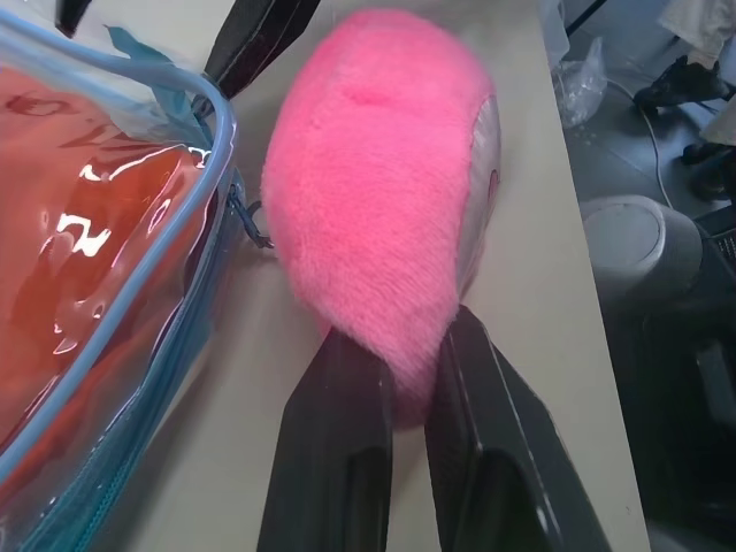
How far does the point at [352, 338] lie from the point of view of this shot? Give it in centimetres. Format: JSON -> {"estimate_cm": 7.0}
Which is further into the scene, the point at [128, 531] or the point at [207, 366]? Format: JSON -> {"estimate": "point at [207, 366]"}
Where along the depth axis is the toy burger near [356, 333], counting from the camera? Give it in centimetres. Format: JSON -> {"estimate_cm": null}
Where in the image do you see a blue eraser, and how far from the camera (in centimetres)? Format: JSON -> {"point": null, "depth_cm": null}
